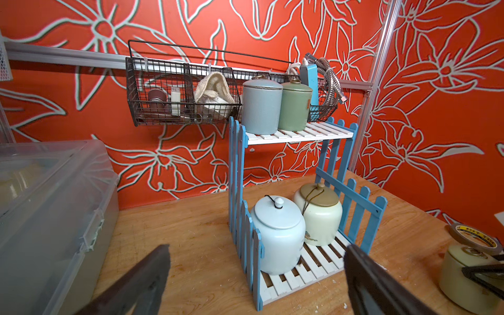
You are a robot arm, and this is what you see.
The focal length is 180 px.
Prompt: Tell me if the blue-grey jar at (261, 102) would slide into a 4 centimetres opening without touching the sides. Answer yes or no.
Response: no

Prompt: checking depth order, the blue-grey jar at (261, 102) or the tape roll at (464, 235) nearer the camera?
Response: the blue-grey jar

